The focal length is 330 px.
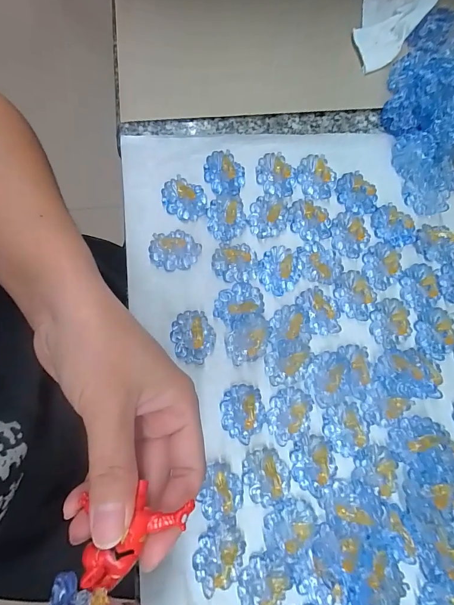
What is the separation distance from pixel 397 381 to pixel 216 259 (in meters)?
0.156

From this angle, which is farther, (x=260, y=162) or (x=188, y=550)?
(x=260, y=162)

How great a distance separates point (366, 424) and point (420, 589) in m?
0.103

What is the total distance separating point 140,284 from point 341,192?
6.96 inches

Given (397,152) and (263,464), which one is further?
(397,152)

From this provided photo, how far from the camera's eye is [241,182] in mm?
262

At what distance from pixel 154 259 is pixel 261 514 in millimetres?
192

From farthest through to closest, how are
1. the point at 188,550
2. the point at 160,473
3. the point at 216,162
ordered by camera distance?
the point at 216,162 → the point at 188,550 → the point at 160,473

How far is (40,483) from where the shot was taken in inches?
10.48

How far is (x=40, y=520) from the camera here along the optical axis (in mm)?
271

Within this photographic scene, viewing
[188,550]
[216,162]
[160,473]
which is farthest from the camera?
[216,162]

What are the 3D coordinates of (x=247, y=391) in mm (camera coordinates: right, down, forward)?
(15, 61, 235)

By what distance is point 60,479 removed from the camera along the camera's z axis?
273 millimetres

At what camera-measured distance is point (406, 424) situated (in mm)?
237

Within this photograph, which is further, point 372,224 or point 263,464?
point 372,224

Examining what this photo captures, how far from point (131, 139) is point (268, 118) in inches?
4.50

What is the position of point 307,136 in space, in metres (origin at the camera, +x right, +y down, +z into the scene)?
(0.067, -0.137, 0.265)

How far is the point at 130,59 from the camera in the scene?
1.508 feet

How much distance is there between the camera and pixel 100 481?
0.138m

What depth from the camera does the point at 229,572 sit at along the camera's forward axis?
0.219 m

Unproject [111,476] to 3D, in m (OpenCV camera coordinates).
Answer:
(-0.047, 0.070, 0.139)

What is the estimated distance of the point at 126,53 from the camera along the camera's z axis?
0.442m

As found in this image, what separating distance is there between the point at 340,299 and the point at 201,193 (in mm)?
136
